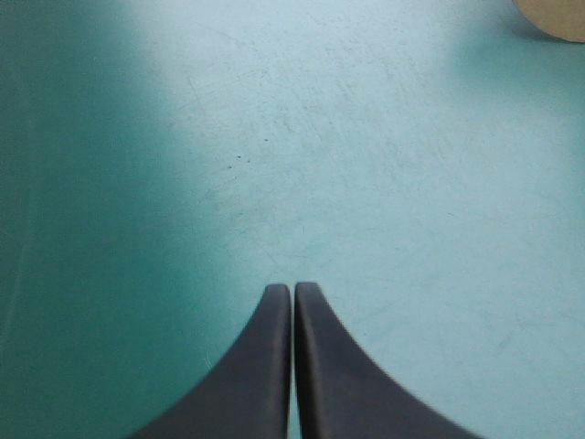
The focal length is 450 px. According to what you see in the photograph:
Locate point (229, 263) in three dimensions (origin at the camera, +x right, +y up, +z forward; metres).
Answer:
(-0.044, -0.050, 0.334)

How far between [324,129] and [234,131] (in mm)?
83

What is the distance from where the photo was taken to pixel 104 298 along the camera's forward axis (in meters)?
0.324

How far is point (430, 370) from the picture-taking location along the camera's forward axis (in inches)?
11.07

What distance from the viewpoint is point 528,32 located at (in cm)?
46.7

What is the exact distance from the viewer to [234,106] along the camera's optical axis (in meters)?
0.434

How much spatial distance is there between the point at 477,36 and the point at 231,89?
0.258 metres

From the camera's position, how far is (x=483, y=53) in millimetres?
453

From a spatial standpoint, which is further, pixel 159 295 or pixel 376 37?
pixel 376 37

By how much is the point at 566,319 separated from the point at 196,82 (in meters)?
0.371

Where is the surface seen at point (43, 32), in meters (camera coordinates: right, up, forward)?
(-0.280, 0.188, 0.522)

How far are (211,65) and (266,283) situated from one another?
0.841 ft

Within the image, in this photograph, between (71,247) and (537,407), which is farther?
(71,247)

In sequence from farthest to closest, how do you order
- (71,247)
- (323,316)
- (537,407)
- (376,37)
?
(376,37) > (71,247) > (537,407) > (323,316)

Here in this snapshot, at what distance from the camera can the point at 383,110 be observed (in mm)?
417

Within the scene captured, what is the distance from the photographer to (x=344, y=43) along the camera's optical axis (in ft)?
1.573

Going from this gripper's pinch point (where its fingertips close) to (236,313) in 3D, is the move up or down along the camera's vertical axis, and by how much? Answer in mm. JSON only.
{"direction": "down", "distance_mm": 49}

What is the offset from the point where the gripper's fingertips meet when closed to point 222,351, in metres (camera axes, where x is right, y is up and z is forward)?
(-0.045, -0.070, 0.177)

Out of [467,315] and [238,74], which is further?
[238,74]

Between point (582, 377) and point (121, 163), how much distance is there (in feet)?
1.225

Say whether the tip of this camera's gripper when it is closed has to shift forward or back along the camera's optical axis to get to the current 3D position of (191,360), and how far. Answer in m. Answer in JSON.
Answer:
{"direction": "forward", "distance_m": 0.175}

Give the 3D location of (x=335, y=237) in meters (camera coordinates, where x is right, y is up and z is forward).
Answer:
(0.035, -0.031, 0.341)

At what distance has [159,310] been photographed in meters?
0.317

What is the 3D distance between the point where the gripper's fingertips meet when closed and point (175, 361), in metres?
0.206

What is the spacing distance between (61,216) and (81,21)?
0.279 m

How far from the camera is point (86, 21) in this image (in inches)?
20.85

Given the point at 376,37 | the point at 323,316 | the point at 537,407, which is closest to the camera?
the point at 323,316
